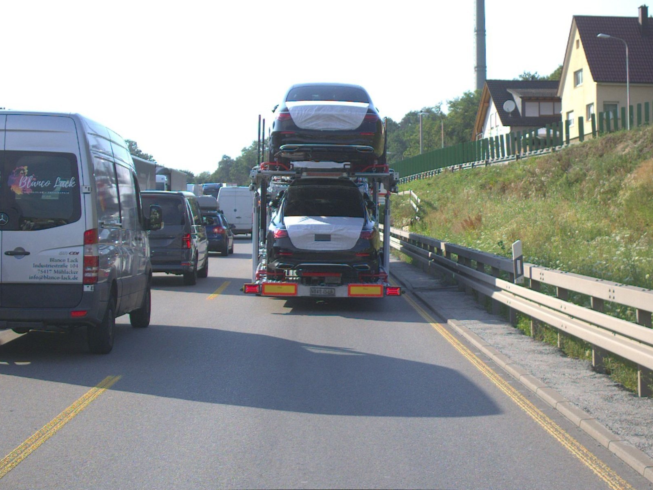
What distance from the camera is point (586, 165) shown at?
60.4 m

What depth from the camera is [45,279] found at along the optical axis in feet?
46.0

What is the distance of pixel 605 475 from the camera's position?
858 centimetres

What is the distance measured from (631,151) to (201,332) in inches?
1621

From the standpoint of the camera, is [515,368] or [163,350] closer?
[515,368]

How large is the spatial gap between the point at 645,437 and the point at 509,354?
5883mm

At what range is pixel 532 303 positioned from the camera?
698 inches

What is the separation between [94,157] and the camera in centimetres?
1421

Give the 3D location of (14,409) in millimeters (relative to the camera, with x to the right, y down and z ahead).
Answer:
(-2494, 1306, 11176)

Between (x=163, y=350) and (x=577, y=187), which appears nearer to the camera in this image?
(x=163, y=350)

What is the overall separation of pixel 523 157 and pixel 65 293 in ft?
207

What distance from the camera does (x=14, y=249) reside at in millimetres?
13953

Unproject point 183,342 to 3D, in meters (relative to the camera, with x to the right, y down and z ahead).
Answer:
(-1.77, 1.20, 17.34)

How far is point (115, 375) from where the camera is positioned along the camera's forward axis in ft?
44.6

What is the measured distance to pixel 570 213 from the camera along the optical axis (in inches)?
1879

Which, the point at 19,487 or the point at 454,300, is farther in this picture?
the point at 454,300

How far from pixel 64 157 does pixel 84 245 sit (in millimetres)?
905

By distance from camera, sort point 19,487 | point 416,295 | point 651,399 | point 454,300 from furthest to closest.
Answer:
point 416,295 → point 454,300 → point 651,399 → point 19,487

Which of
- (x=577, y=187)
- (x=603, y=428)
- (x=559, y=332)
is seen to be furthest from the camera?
(x=577, y=187)

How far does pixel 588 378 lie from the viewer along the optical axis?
1318 centimetres

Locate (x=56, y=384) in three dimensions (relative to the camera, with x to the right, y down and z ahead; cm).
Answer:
(-249, 128, 1289)

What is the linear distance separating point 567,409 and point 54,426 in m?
4.04

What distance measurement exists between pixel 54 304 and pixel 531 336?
680 cm
